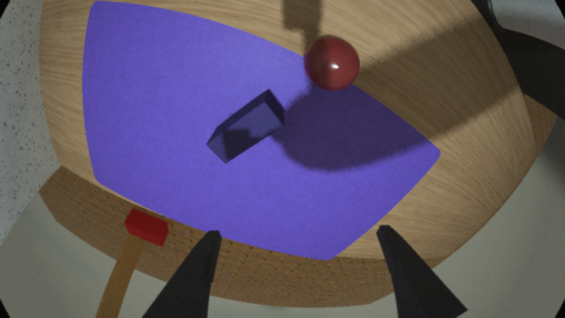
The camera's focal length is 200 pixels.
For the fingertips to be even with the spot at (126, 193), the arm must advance 6.6 in.
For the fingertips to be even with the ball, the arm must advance 4.3 in.
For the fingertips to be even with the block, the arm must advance 4.6 in.
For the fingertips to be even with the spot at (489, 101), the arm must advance 6.4 in.
